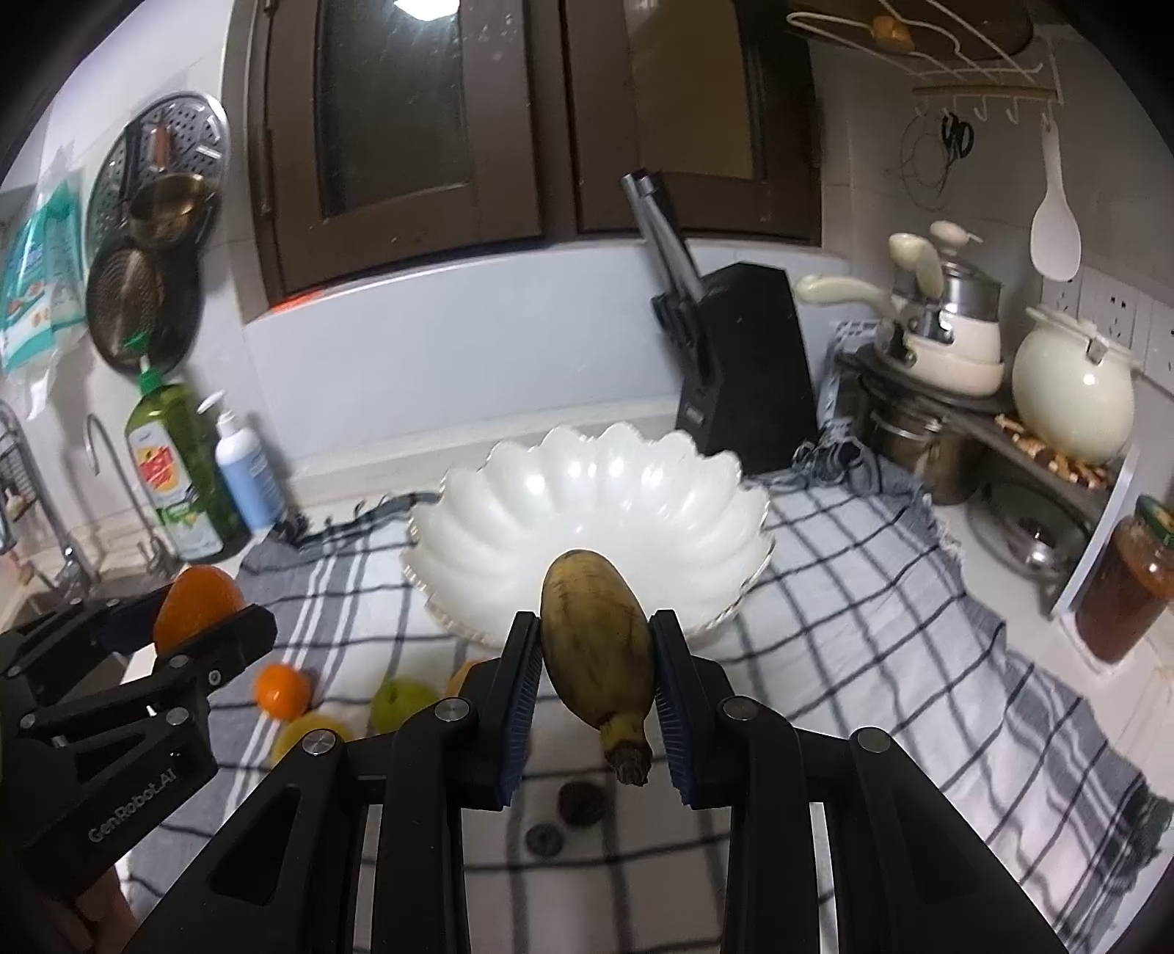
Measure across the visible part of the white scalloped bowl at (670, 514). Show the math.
Actual size ≈ 27.4 cm
Edges: (415, 544), (763, 522)
Size in the image = √((763 - 415)² + (544 - 522)²) = 349 px
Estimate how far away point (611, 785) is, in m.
0.228
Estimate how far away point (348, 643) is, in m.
0.326
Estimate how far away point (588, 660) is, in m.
0.104
